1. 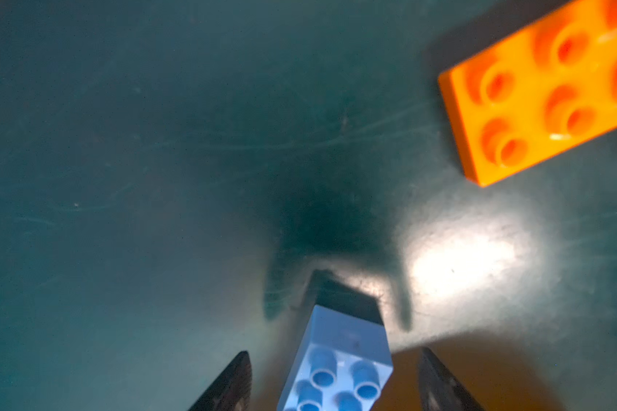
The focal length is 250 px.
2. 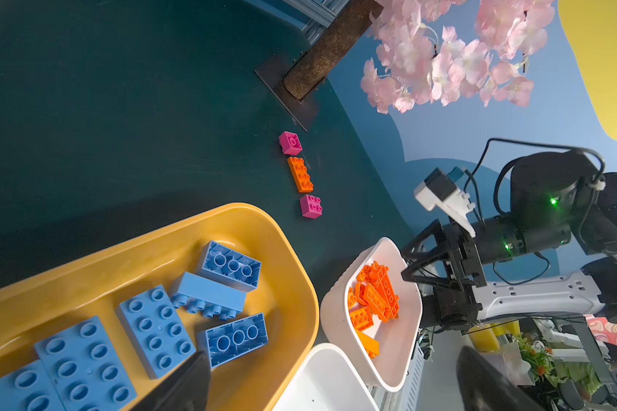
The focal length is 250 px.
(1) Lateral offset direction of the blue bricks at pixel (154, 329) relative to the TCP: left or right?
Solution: left
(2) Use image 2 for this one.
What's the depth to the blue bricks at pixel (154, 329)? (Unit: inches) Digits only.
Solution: 7.9
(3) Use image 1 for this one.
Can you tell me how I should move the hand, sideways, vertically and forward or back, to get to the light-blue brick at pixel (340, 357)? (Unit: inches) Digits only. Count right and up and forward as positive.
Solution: (0.1, 0.3, -0.2)
